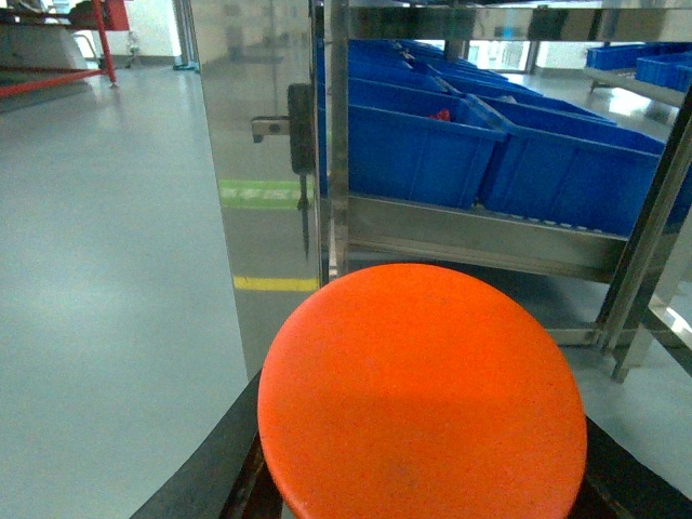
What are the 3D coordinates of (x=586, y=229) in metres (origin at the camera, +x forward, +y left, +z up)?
(0.895, -0.485, 0.082)

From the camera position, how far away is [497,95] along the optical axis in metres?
1.454

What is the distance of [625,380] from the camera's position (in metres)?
0.894

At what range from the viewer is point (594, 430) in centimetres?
7.1

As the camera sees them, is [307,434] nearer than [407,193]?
Yes

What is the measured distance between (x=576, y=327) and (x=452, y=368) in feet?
3.226

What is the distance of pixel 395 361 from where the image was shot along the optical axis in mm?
64

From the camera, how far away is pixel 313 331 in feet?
0.218

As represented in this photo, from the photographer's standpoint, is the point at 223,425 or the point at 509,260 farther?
the point at 509,260

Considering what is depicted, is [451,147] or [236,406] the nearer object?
[236,406]

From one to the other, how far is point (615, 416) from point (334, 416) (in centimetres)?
94.0

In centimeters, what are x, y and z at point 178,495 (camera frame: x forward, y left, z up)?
(6.0, 2.4, -3.2)

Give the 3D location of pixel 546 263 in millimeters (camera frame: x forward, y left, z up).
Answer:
(891, -398, 12)

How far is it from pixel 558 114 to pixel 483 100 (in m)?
0.198

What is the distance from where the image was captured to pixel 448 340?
0.065 m

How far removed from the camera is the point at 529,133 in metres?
0.786

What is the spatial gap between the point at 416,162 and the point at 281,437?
79.8 centimetres

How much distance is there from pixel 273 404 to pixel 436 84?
1413 millimetres

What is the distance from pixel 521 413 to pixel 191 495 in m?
0.048

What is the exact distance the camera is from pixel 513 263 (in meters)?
0.890

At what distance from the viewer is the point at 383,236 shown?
0.848 meters
